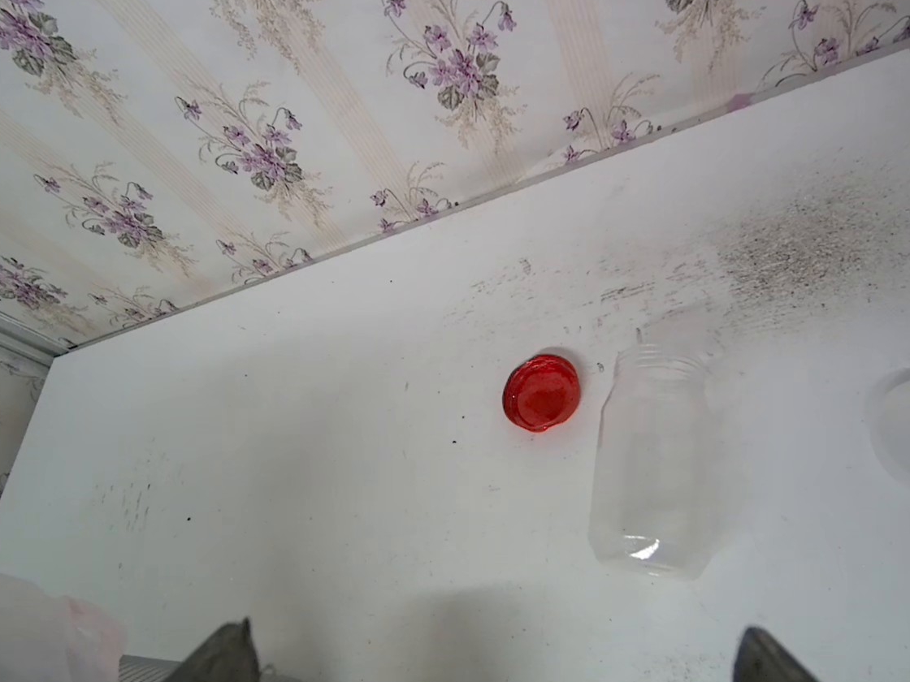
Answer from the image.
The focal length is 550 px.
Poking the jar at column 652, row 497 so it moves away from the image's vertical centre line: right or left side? left
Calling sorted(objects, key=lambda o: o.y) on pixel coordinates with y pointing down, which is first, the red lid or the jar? the red lid
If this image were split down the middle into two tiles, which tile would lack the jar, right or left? left
